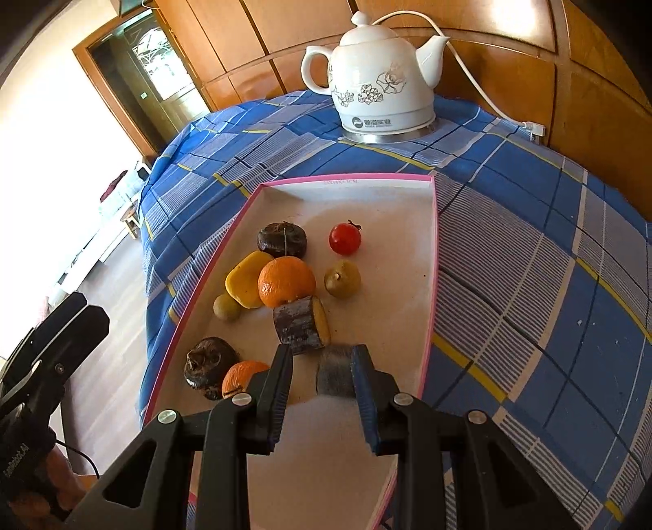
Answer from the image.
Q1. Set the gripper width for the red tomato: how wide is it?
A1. Just about 2.5 cm.

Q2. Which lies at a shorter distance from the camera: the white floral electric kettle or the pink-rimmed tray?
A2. The pink-rimmed tray, by the look of it.

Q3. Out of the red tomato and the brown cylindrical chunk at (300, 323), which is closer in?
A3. The brown cylindrical chunk is nearer the lens.

